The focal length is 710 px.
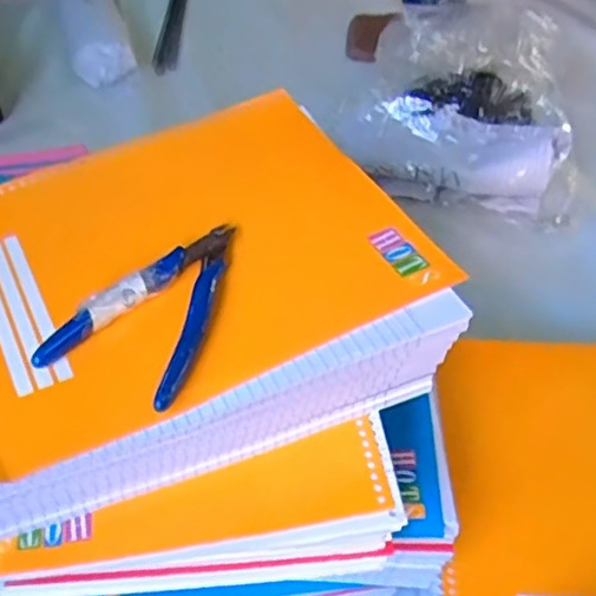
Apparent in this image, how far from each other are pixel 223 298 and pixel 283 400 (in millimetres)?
65

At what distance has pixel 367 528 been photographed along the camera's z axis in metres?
0.342

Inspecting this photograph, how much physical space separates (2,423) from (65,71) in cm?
70.3

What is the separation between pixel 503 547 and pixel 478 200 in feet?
1.101

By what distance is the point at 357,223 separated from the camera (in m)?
0.389

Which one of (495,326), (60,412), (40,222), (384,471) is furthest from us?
(495,326)

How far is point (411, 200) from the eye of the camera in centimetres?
74.3

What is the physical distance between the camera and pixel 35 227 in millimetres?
391

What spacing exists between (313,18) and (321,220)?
2.426 feet

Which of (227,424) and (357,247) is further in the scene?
(357,247)

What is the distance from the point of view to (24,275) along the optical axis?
36.7 centimetres

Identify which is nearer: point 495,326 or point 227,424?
point 227,424

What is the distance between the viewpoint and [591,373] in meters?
0.539

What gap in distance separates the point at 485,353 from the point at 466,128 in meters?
0.281

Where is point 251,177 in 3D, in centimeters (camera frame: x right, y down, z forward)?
(-2.6, -6.9, 40.2)

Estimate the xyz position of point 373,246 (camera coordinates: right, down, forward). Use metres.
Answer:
(0.040, -0.028, 0.381)

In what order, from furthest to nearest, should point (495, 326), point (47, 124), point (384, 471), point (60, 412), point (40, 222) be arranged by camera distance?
point (47, 124) → point (495, 326) → point (40, 222) → point (384, 471) → point (60, 412)

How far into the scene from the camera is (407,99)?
71.1 cm

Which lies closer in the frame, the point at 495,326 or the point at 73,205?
the point at 73,205

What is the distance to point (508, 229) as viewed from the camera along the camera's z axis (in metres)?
0.686

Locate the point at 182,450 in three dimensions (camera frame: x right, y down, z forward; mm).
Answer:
(-54, 71, 329)

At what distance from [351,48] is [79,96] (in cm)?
35.4

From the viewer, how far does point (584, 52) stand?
2.869 feet
